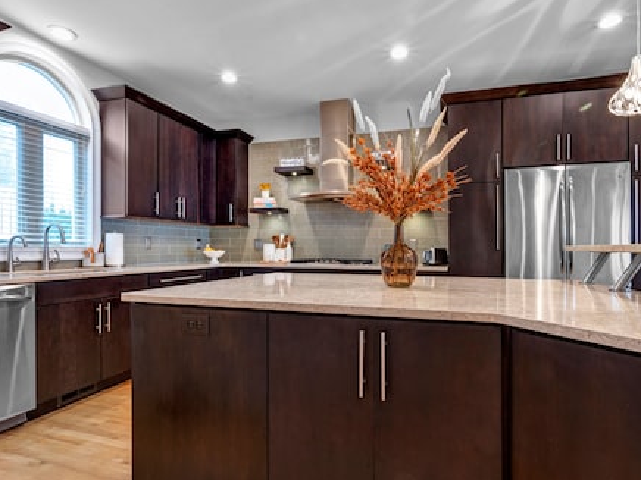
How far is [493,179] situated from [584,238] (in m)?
0.89

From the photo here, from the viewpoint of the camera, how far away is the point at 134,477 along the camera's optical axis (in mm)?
1688

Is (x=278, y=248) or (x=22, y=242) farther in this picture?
(x=278, y=248)

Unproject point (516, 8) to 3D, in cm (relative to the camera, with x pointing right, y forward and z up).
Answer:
(131, 294, 154)

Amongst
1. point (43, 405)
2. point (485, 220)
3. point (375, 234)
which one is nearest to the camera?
point (43, 405)

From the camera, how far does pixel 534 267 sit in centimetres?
370

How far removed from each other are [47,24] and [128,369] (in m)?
2.64

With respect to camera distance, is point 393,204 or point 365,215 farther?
point 365,215

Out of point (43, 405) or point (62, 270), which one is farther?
point (62, 270)

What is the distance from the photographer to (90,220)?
12.5ft

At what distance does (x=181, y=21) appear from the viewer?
124 inches

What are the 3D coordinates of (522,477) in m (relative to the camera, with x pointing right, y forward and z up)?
(0.57, 1.18, -0.67)

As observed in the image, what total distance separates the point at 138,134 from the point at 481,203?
3.17 m

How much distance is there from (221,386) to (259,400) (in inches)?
6.2

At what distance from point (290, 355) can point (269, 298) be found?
214 millimetres

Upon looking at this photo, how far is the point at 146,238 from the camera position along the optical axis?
14.7ft

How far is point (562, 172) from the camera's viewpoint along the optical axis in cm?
370

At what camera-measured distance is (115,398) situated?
309 cm

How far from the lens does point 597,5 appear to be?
2.89 m

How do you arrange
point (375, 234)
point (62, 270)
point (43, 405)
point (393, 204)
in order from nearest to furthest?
point (393, 204) → point (43, 405) → point (62, 270) → point (375, 234)

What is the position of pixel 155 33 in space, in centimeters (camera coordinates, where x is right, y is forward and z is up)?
(-124, 330, 154)

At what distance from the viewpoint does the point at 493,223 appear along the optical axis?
386 centimetres

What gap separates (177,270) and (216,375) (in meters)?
2.68
